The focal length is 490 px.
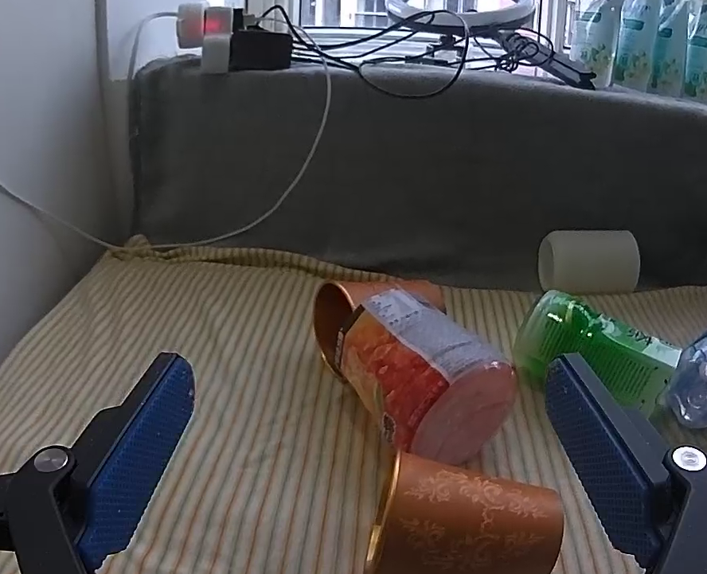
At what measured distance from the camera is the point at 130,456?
3.23 inches

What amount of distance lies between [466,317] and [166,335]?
0.855 ft

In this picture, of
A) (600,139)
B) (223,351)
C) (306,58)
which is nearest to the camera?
(223,351)

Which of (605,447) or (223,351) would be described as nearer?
(605,447)

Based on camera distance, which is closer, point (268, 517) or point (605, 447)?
point (605, 447)

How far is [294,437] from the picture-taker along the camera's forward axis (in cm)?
30.9

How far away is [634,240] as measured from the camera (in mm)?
449

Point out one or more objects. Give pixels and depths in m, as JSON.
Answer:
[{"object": "orange patterned cup", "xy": [462, 532], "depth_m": 0.188}, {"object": "orange-labelled bottle", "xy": [425, 378], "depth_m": 0.254}]

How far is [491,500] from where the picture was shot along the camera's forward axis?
19.9cm

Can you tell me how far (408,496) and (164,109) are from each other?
18.16 inches

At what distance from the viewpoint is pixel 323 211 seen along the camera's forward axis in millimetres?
503

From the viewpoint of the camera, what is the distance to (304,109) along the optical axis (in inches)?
18.06

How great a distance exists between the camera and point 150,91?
475mm

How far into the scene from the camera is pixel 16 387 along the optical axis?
31.4 centimetres

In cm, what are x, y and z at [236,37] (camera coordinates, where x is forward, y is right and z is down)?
(44.8, -12.3, -25.3)

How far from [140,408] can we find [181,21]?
1.533 feet

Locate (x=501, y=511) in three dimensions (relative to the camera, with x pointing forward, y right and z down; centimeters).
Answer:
(19.5, 6.4, 10.1)

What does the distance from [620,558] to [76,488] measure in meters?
0.271
